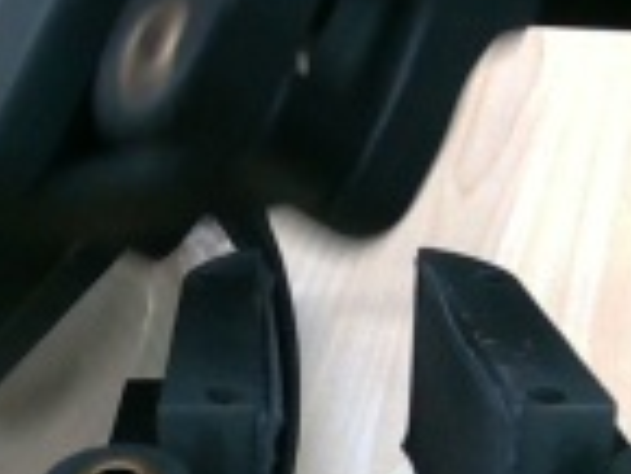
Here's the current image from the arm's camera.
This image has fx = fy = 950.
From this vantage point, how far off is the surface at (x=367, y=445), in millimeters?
356 mm
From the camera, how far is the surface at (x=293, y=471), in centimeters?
35.1 cm
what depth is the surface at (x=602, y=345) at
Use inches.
14.7 in
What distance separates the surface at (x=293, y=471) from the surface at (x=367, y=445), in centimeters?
3.0 cm
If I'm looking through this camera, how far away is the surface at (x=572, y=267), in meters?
0.401 m
